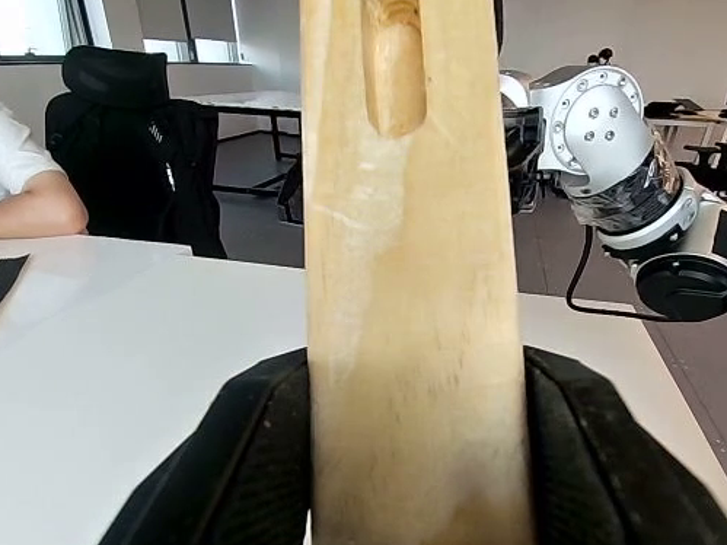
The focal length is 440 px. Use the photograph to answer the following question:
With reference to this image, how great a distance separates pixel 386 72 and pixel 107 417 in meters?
0.470

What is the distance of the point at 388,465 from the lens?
7.0 centimetres

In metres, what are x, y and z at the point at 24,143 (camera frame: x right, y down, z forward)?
(-0.619, -0.230, 0.913)

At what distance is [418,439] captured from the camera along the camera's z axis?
0.070 m

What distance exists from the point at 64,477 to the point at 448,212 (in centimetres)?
43.6

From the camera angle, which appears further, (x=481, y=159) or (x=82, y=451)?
(x=82, y=451)

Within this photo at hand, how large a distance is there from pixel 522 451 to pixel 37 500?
43.1 cm

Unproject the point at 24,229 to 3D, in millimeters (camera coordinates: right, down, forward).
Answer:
(-598, -71, 865)

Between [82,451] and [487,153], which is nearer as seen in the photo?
[487,153]

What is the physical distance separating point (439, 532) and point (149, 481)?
4.3 centimetres

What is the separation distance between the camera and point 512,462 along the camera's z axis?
67 mm

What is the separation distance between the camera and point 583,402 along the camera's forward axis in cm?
6.0

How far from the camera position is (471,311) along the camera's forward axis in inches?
2.91

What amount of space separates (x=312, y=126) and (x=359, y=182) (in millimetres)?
15

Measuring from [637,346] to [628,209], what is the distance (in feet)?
0.984

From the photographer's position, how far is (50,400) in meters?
0.466

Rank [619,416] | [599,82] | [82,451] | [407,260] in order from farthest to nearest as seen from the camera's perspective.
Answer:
[82,451] > [599,82] > [407,260] > [619,416]

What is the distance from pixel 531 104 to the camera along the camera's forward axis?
0.958ft

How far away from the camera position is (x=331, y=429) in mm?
74

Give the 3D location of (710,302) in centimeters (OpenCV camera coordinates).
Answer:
(26.6, 2.2, 31.6)

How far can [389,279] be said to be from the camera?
0.078 meters

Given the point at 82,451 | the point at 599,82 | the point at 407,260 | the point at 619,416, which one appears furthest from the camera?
the point at 82,451

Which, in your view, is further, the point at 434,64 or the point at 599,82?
the point at 599,82
